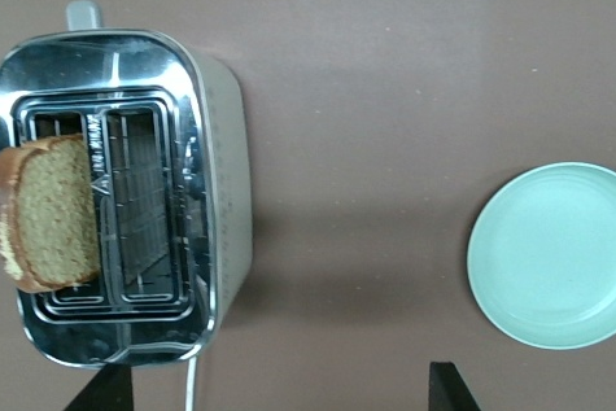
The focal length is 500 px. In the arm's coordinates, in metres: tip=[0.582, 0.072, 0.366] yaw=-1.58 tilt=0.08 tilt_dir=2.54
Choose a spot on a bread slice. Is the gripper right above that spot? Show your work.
Bread slice: at (43, 219)
Going straight down, the gripper lands at: (321, 187)
Gap right in the image ≈ -0.179 m
Gap up in the image ≈ 0.015 m (as if seen from straight overhead; perspective puts the point's pixel below the landing spot)
Image right, in the arm's axes = (cos(yaw), sin(yaw)) = (cos(-1.58), sin(-1.58)) = (-0.009, -1.000)
Image up, in the arm's axes = (-sin(yaw), cos(yaw)) = (1.000, -0.009)
Move = gap right · image right + gap up · image up = -0.179 · (-0.009, -1.000) + 0.015 · (1.000, -0.009) = (0.017, 0.179) m
Target = tip + move = (0.582, 0.072) + (0.017, 0.179) = (0.599, 0.251) m
Length of the move = √(0.017² + 0.179²) = 0.180 m
Lined up (within 0.02 m)? 0.180 ≥ 0.02, so no
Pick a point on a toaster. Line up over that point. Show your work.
Toaster: at (156, 106)
Going straight down, the gripper lands at: (321, 187)
Gap right in the image ≈ -0.107 m
Gap up in the image ≈ 0.088 m
Image right, in the arm's axes = (cos(yaw), sin(yaw)) = (cos(-1.58), sin(-1.58)) = (-0.009, -1.000)
Image up, in the arm's axes = (-sin(yaw), cos(yaw)) = (1.000, -0.009)
Move = gap right · image right + gap up · image up = -0.107 · (-0.009, -1.000) + 0.088 · (1.000, -0.009) = (0.089, 0.106) m
Target = tip + move = (0.582, 0.072) + (0.089, 0.106) = (0.671, 0.178) m
Length of the move = √(0.089² + 0.106²) = 0.138 m
Lined up to begin with (within 0.02 m)? 0.138 ≥ 0.02, so no
